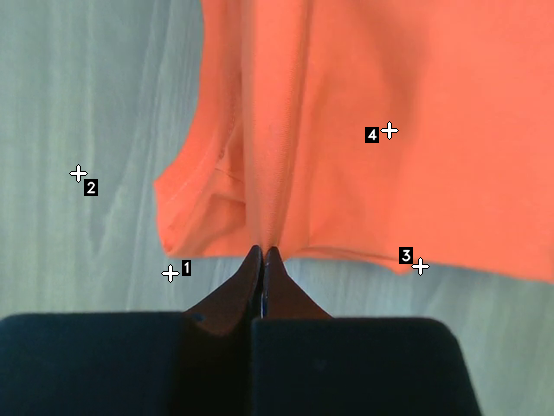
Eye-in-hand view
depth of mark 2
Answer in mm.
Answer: It's 231 mm away.
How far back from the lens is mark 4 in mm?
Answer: That's 200 mm.
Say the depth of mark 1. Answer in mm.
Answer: Looks like 233 mm.
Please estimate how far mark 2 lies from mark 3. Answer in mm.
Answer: Close to 238 mm.
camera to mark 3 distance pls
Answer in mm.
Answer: Maybe 219 mm.
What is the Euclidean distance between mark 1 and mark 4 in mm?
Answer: approx 171 mm
